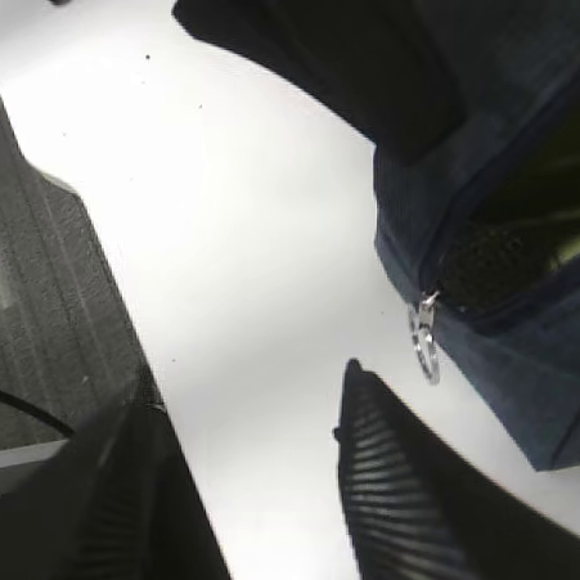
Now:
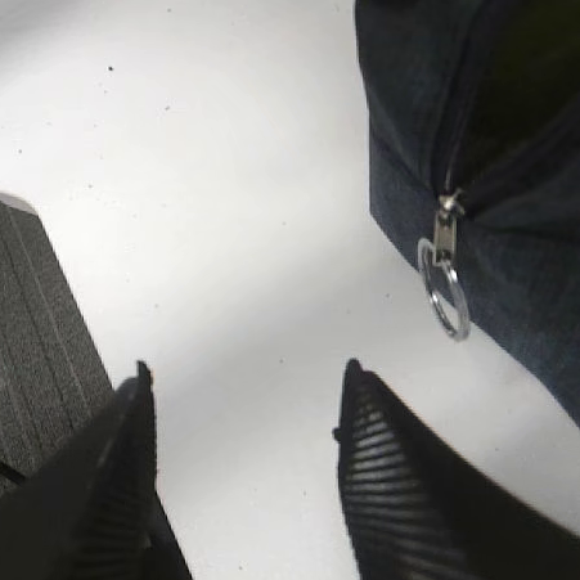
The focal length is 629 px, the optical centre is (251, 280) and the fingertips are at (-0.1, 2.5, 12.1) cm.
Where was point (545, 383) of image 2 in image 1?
[495, 414]
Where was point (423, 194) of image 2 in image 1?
[412, 283]
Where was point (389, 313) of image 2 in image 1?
[381, 330]
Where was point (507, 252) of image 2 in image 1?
[469, 334]
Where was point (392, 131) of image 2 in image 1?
[393, 238]
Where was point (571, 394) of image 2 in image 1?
[512, 424]
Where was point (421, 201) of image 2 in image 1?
[410, 285]
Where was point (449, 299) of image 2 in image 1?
[427, 350]
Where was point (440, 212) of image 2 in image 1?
[423, 303]
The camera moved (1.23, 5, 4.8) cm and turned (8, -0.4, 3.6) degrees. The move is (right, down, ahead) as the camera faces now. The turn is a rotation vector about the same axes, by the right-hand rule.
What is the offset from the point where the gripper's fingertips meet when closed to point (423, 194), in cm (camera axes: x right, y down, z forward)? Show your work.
Match in image 1: (412, 283)
Lens distortion: small
Without the rotation = (412, 283) rotated by (-8, 0.4, -3.6) degrees = (421, 361)
Parallax in y = 361 - 194 = 167 px
Pixels from centre = 361 - 280 = 81 px
Depth = (focal length · move down - pixels from centre · move ahead) / parallax = (629 · 5 - 81 · 4.8) / 167 = (3145 - 388.8) / 167 = 2756.2 / 167 = 16.5 cm
Right of the camera = (x - centre x) · depth / focal length = (423 - 251) · 16.5 / 629 = 4.5 cm
Down from the camera = (y - centre y) · depth / focal length = (194 - 280) · 16.5 / 629 = -2.3 cm
Offset = (right, down, depth) - fingertips = (4.5, -2.3, 16.5) - (-0.1, 2.5, 12.1) = (4.6, -4.8, 4.4) cm
If I closed now, would that point be between the fingertips? no
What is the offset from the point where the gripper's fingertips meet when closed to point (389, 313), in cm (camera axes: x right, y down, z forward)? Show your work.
Match in image 1: (381, 330)
Lens distortion: small
Without the rotation = (381, 330) rotated by (-8, 0.4, -3.6) degrees = (394, 411)
Parallax in y = 411 - 313 = 98 px
Pixels from centre = 411 - 280 = 131 px
Depth = (focal length · move down - pixels from centre · move ahead) / parallax = (629 · 5 - 131 · 4.8) / 98 = (3145 - 628.8) / 98 = 2516.2 / 98 = 25.7 cm
Right of the camera = (x - centre x) · depth / focal length = (389 - 251) · 25.7 / 629 = 5.6 cm
Down from the camera = (y - centre y) · depth / focal length = (313 - 280) · 25.7 / 629 = 1.3 cm
Offset = (right, down, depth) - fingertips = (5.6, 1.3, 25.7) - (-0.1, 2.5, 12.1) = (5.7, -1.2, 13.6) cm
If I closed now, would that point be between the fingertips? no
